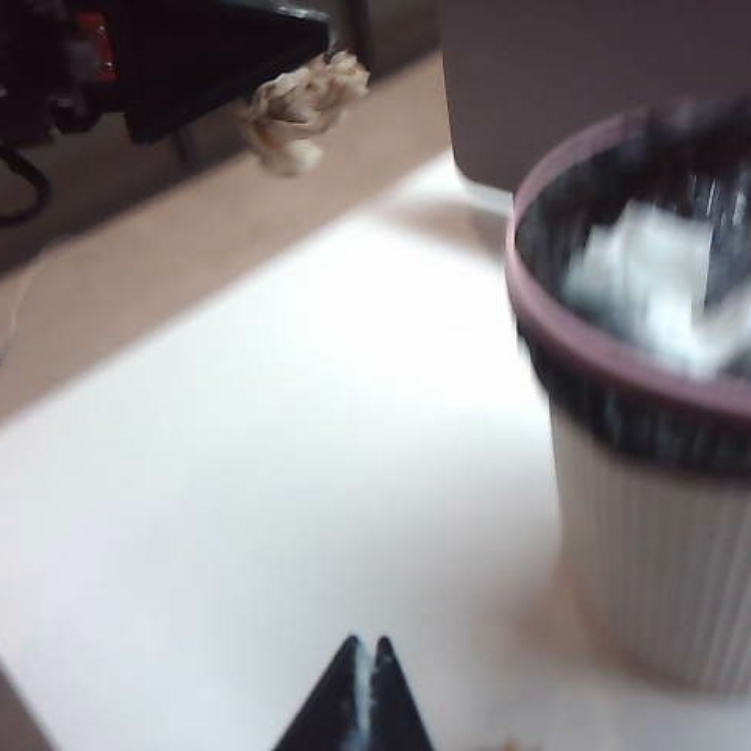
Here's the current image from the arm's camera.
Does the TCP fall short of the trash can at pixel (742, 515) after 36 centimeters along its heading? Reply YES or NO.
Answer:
NO
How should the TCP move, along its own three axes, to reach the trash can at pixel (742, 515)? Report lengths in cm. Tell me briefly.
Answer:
Shift 13.7 centimeters right, 12.6 centimeters down and 16.6 centimeters forward.
